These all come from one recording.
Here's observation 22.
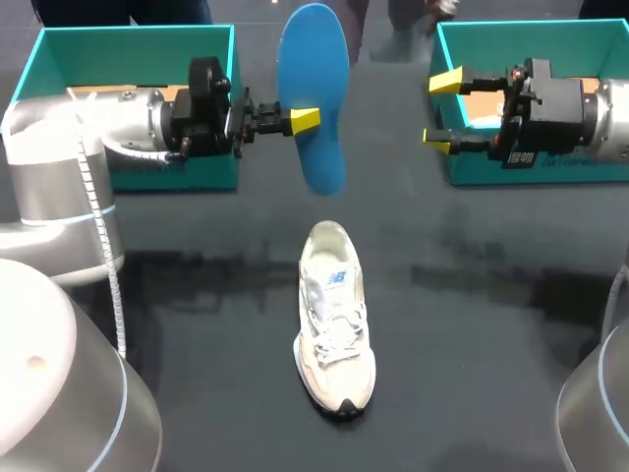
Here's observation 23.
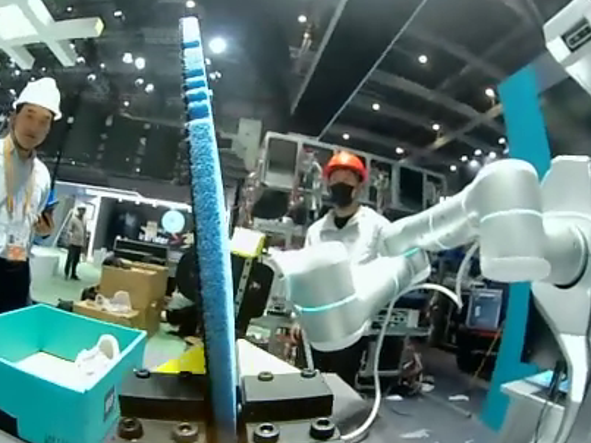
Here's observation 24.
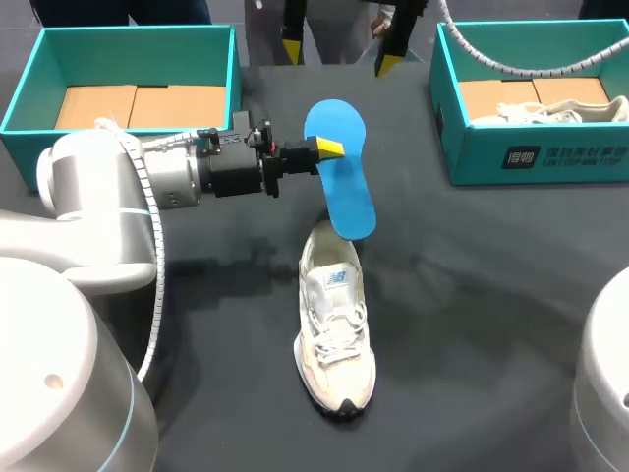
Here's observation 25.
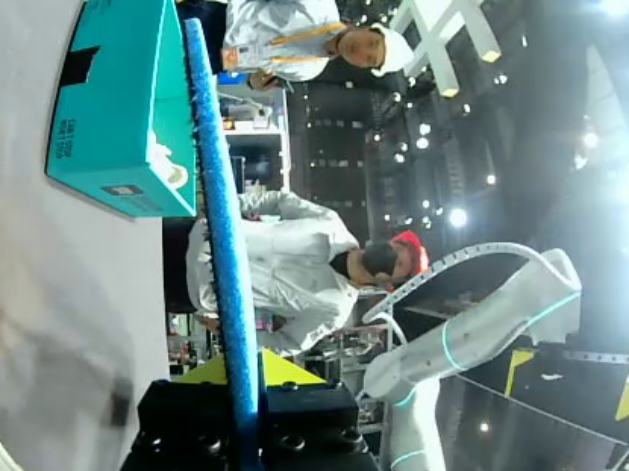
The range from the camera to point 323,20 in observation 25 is 1.15 m.
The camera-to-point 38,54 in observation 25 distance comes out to 0.22 m.
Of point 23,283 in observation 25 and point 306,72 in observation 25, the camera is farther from point 306,72 in observation 25.
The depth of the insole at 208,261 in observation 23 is 0.07 m.
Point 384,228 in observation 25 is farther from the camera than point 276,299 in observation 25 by 5.73 m.
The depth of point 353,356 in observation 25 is 2.43 m.
